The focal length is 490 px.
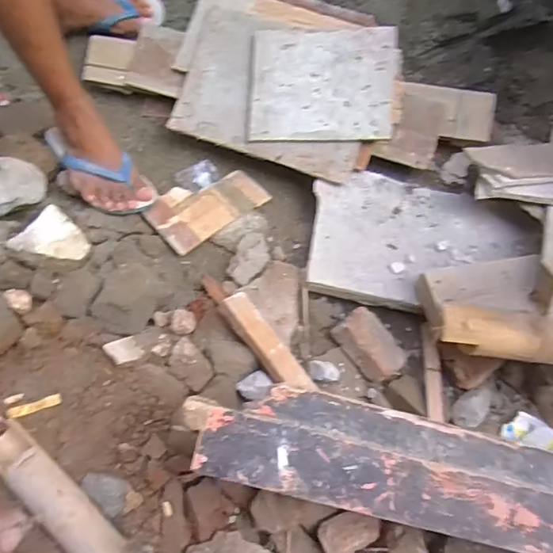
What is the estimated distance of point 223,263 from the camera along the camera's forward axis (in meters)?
0.832

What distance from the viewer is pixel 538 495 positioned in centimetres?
51.0

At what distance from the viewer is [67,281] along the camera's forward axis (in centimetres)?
72.7

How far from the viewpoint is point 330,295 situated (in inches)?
30.40

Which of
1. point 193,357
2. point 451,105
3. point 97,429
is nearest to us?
point 97,429

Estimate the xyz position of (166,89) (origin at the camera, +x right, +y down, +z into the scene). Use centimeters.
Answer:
(-21.5, -36.7, 96.1)

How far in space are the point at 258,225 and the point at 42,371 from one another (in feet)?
1.336

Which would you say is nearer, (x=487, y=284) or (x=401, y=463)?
(x=401, y=463)

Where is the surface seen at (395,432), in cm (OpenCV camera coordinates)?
(12.6, 16.5, 52.0)

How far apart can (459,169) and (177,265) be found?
1.815 ft

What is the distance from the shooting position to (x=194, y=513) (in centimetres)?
56.5

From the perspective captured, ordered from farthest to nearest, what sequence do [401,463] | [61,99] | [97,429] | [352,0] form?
[352,0], [61,99], [97,429], [401,463]

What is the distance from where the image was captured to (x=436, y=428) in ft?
1.714

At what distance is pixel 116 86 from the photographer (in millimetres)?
1023

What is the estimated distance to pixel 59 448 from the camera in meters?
0.586

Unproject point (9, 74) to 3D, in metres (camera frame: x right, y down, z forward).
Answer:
(-0.598, -0.453, 1.097)

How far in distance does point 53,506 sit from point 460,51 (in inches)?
41.86

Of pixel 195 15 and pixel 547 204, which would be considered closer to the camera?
pixel 547 204

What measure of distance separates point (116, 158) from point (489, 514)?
2.371 feet

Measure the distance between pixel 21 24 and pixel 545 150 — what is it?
86.7cm

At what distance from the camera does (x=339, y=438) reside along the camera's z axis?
504 mm

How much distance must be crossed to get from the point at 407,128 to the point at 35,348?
2.370 feet
